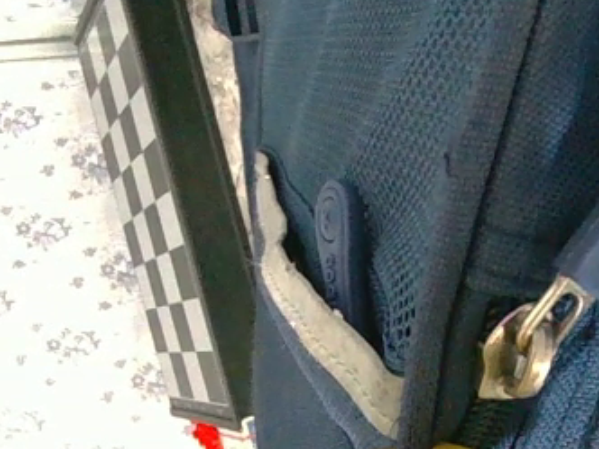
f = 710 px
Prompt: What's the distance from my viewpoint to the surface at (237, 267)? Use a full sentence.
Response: The z-distance from the camera to the surface at (237, 267) is 51.9 cm.

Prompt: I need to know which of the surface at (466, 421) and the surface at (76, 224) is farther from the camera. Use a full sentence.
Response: Given the surface at (466, 421) and the surface at (76, 224), the farther one from the lens is the surface at (76, 224).

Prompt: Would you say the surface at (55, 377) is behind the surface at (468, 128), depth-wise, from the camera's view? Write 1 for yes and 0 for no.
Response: 1

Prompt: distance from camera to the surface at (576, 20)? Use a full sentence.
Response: The depth of the surface at (576, 20) is 7.5 cm.

